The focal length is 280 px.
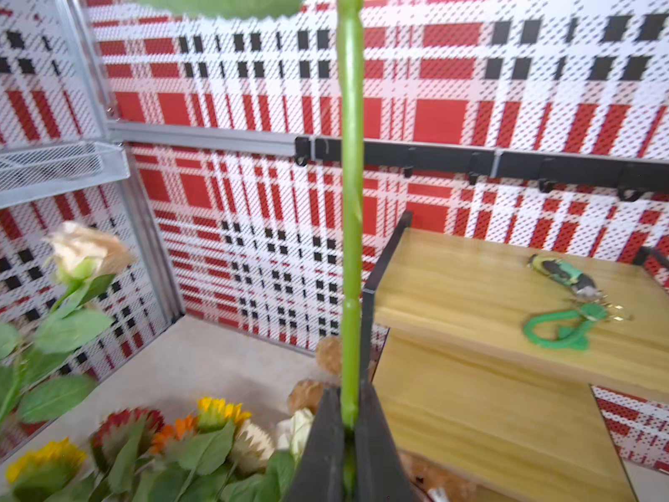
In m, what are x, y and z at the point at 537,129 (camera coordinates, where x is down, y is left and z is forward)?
(-0.145, -0.261, 0.347)

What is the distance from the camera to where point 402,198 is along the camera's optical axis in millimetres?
460

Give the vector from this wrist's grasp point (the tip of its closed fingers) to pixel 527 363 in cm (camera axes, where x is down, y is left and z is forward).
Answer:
(3.6, -15.3, 12.8)

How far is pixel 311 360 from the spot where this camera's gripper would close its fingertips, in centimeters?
59.8

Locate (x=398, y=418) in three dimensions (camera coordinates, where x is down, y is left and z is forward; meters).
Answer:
(0.198, -0.082, 0.357)

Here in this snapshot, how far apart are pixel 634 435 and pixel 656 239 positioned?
353mm

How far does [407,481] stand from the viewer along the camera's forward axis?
59mm

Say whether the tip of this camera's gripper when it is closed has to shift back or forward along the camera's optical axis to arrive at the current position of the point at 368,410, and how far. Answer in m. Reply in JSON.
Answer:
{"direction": "back", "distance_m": 0.017}

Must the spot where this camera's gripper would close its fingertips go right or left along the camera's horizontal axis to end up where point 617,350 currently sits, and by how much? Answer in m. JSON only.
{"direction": "right", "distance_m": 0.226}

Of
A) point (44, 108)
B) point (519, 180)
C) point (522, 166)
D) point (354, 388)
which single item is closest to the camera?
point (354, 388)

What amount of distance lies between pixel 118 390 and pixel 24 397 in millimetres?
416

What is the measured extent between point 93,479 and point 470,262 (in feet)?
2.031

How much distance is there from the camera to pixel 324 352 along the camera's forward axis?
1.702ft

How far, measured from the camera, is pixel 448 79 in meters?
0.358

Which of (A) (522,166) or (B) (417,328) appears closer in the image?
(B) (417,328)

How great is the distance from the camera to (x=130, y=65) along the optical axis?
1.742 ft

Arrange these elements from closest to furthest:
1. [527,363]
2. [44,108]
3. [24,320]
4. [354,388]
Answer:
1. [354,388]
2. [527,363]
3. [44,108]
4. [24,320]

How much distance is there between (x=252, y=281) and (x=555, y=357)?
60.3 cm

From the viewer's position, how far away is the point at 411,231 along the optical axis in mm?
418

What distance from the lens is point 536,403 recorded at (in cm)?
36.7

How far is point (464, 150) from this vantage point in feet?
1.170

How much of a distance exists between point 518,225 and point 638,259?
0.443 feet

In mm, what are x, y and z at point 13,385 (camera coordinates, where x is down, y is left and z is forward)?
(110, 281, 260)

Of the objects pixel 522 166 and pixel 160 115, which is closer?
pixel 522 166

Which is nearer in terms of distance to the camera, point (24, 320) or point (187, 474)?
point (187, 474)

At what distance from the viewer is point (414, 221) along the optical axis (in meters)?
0.470

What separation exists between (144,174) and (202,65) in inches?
11.70
